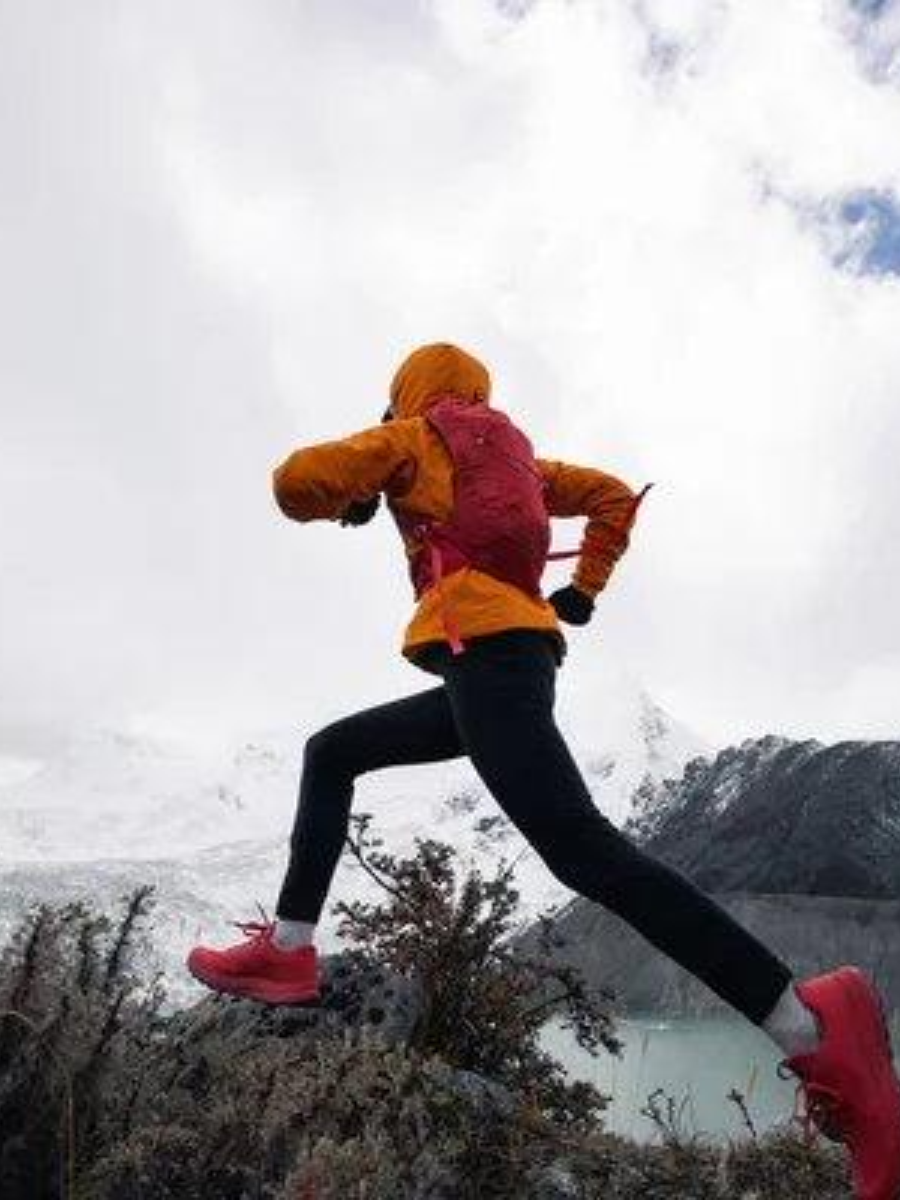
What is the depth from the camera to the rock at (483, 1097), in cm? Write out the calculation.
Edges: (449, 1074), (517, 1113)
Physical span parallel to the image plane ≈ 24.8 cm
Span in the image = √((517 − 449)² + (1113 − 1074)²) = 78 px
Focal length ≈ 950 px
Distance from the camera = focal length × physical span / span in the image = 950 × 24.8 / 78 = 302.1 cm
